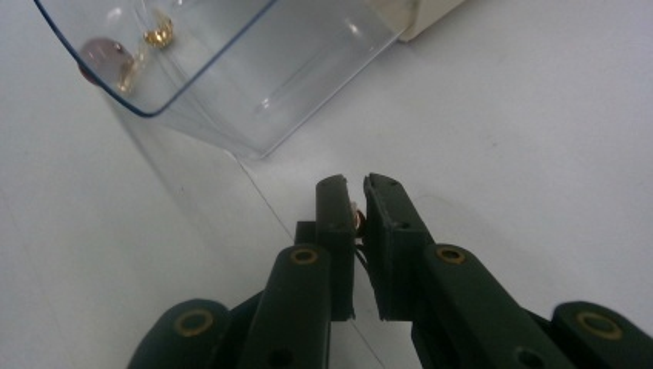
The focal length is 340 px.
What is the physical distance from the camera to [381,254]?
7.9 cm

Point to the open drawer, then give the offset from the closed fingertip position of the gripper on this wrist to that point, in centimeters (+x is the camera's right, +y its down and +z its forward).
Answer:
(231, 85), offset (-5.1, -5.1, 3.7)

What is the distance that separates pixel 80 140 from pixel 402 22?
14.6 centimetres

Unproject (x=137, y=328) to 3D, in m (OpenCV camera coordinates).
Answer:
(-0.070, 0.054, 0.123)

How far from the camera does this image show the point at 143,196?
138 millimetres

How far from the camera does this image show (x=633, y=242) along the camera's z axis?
4.65 inches

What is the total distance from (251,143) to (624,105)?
5.95 inches

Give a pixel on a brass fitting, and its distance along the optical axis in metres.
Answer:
(157, 29), 0.160 metres

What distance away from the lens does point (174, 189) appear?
0.452 ft

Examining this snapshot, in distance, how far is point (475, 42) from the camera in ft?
0.479

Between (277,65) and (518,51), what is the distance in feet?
0.343

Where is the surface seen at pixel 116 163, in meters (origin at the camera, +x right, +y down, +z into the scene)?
(-0.091, -0.009, 0.144)

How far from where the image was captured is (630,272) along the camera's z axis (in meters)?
0.115

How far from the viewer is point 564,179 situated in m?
0.126

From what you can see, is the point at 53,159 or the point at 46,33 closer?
the point at 53,159

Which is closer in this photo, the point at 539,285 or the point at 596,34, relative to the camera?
the point at 539,285

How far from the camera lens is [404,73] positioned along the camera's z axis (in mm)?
145

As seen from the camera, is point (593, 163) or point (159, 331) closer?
point (159, 331)

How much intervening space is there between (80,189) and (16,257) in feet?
0.117
